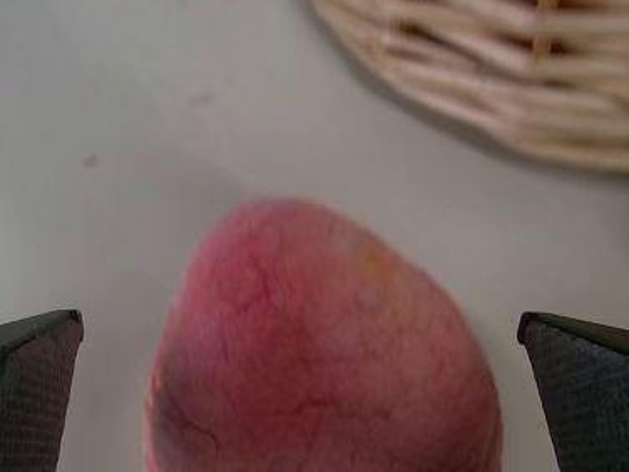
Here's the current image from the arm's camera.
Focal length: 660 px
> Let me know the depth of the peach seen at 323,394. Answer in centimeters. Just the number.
8.8
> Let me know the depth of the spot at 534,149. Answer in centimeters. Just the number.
15.7
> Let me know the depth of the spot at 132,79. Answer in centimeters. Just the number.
19.9
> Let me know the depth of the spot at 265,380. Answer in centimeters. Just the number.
8.8
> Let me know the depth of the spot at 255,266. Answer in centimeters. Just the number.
9.6
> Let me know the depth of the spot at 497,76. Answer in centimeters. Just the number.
15.1
